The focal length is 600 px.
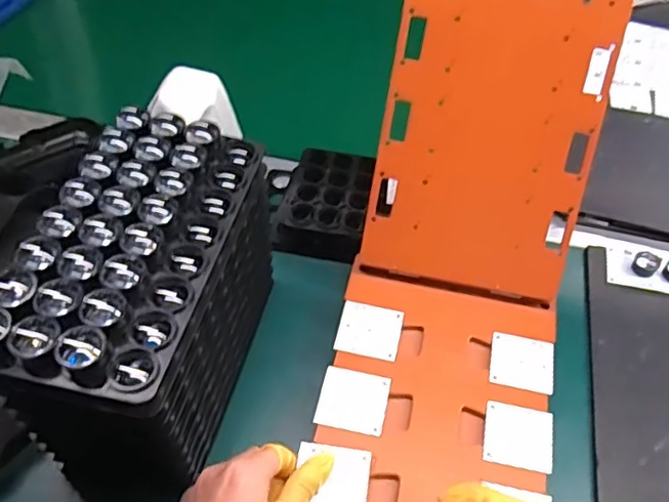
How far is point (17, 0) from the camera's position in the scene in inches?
30.66

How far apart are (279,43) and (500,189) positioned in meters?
0.618

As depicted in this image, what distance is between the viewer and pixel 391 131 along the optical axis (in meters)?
0.466

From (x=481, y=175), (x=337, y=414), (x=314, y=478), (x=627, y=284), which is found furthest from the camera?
(x=627, y=284)

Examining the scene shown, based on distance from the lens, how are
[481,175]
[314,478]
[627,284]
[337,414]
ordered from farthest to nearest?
[627,284] > [481,175] > [337,414] > [314,478]

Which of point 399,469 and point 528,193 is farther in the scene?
point 528,193

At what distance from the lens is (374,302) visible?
48.2 centimetres

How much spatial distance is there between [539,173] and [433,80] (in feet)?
0.350

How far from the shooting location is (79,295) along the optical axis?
0.320 meters

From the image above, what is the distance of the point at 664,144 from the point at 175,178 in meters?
0.551

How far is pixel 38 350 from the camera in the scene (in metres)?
0.302

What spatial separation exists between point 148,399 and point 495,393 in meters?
0.251

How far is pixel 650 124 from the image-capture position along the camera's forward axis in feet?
2.185

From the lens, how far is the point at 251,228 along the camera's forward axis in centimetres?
43.6

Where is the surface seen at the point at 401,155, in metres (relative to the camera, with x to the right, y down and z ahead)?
(0.053, -0.074, 0.469)

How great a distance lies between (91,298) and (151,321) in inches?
1.23

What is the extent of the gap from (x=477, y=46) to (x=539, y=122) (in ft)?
0.236

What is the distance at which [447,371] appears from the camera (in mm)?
445

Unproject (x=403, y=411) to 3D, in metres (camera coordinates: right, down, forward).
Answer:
(0.050, 0.115, 0.425)

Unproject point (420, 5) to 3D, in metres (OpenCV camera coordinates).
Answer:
(0.064, -0.178, 0.444)

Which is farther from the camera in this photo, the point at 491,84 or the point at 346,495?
the point at 491,84

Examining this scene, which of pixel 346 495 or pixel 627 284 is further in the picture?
pixel 627 284

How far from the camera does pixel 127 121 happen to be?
0.404 metres
